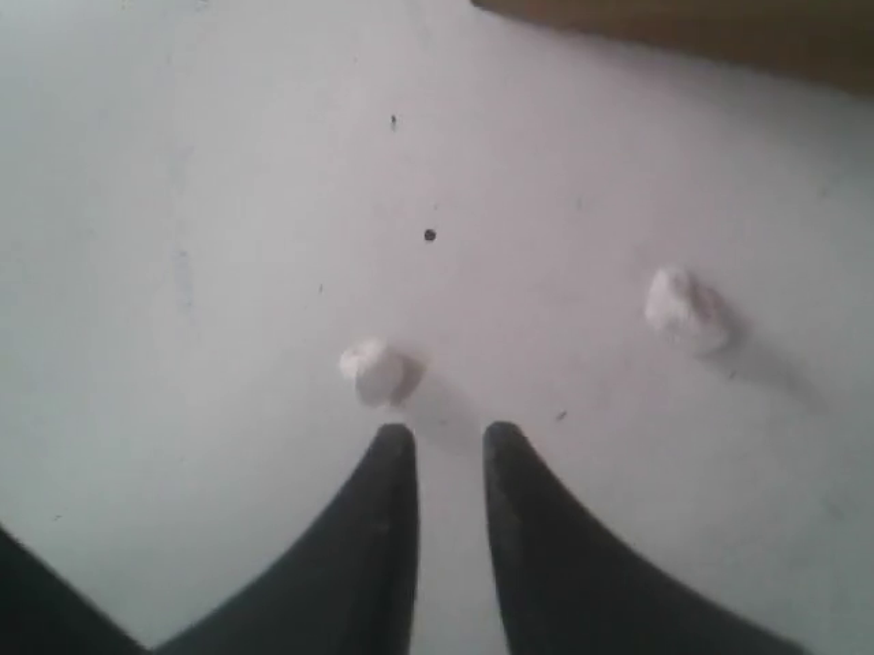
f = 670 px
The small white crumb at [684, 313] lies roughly 4.8 in from the fingertips.
